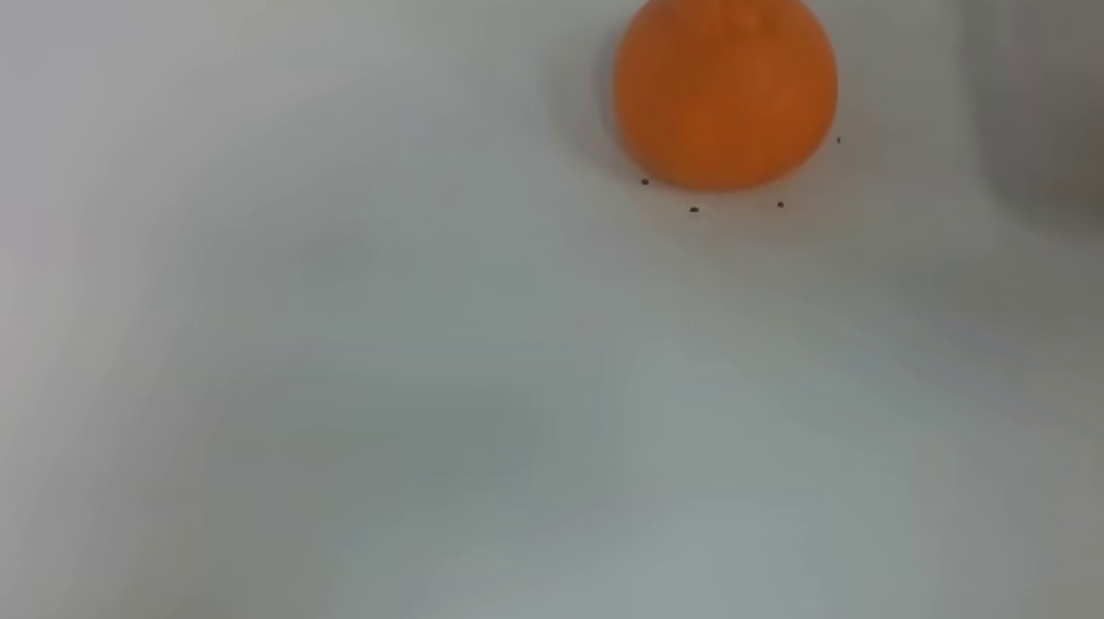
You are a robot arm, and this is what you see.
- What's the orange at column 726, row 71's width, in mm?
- Approx. 84 millimetres
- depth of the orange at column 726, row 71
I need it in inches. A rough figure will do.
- Approx. 17 inches
